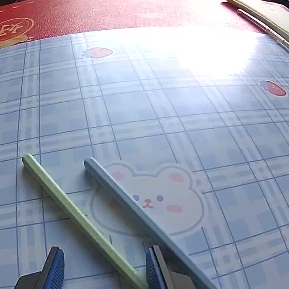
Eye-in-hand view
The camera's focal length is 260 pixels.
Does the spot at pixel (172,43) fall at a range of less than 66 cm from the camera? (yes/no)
yes
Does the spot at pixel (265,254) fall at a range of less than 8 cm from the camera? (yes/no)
no
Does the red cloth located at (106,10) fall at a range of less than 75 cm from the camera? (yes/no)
yes
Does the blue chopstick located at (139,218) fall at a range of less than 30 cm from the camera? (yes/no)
yes
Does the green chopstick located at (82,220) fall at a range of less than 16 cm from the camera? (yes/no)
yes
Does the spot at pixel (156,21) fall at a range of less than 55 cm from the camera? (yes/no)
yes
